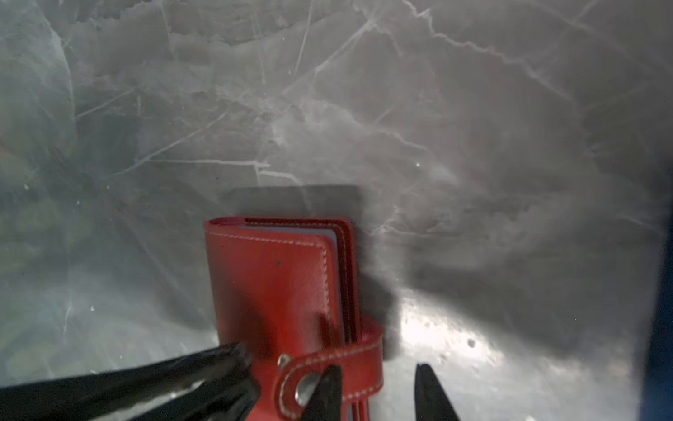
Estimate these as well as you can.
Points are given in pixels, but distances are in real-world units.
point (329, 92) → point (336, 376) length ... 0.097m.
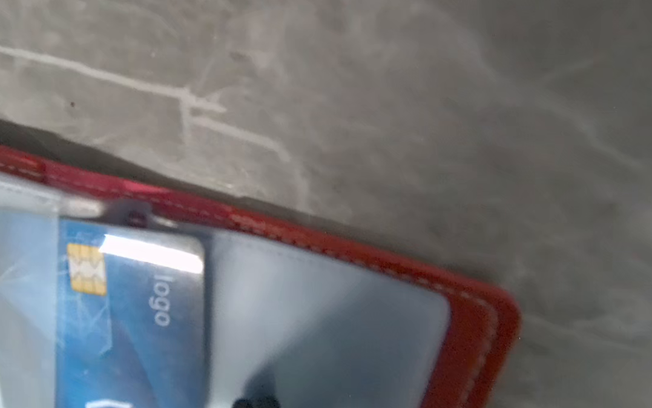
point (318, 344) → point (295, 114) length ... 0.045m.
